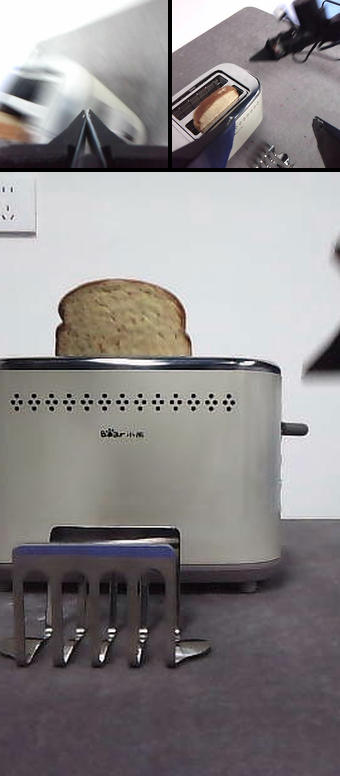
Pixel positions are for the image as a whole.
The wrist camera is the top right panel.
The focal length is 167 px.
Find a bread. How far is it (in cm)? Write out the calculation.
Pixel: (215, 107)
Edges: (194, 123), (234, 87)
Apparent size = sqrt((234 - 194)^2 + (123 - 87)^2) = 54 px
Actual size ≈ 11.1 cm
Depth = focal length * actual size / apparent size = 167 * 11.1 / 54 = 34.3 cm
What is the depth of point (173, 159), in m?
0.06
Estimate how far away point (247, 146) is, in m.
0.51
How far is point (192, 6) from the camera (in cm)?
70.7
